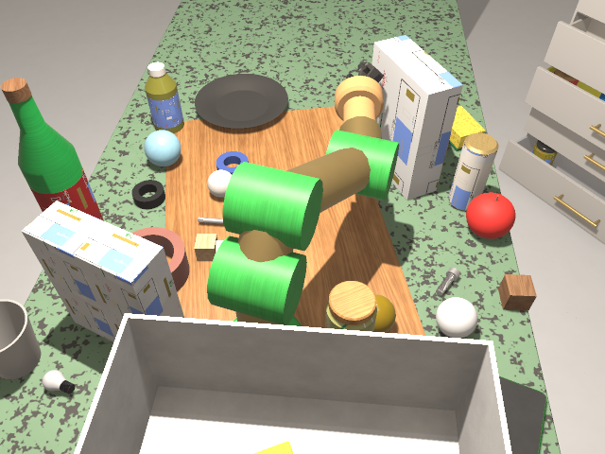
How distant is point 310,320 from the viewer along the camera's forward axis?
2.569ft

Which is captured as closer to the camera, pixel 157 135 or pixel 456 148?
pixel 157 135

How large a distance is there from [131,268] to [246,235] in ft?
0.431

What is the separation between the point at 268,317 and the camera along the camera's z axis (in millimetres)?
594

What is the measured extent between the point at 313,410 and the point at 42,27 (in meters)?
2.688

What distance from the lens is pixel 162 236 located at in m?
0.830

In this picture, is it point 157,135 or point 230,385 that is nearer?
point 230,385

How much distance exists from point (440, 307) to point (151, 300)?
1.277ft

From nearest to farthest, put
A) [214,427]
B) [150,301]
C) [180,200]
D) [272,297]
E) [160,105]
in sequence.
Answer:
[272,297] → [150,301] → [214,427] → [180,200] → [160,105]

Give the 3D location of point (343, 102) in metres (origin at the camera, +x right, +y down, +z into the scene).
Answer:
(0.065, -0.196, 0.846)

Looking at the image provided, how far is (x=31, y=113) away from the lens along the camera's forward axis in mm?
681

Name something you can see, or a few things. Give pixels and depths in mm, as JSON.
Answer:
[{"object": "block", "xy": [517, 292], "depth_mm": 771}, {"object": "bottle", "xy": [164, 99], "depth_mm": 1013}]

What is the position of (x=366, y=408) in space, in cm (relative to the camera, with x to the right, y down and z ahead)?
(8.2, 23.4, 69.2)

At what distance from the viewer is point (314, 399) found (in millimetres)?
700

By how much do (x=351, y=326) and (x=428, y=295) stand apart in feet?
0.707

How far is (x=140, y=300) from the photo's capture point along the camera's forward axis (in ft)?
2.001

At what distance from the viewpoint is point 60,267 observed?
65.3 cm

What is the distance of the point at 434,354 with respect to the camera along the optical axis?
58.9 cm
